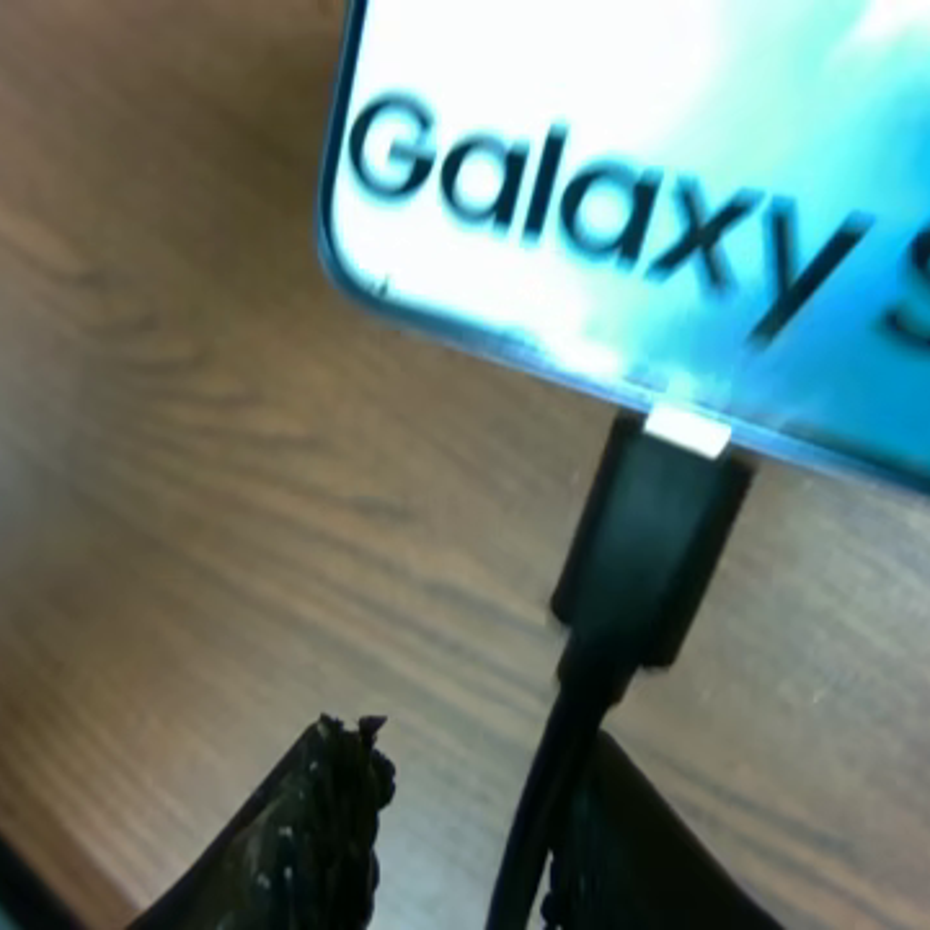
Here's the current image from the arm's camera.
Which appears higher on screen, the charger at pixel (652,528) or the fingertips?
the charger at pixel (652,528)
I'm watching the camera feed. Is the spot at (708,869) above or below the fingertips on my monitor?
below
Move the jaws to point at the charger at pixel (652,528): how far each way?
right 1.6 cm and up 3.4 cm
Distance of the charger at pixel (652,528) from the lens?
7.5 cm
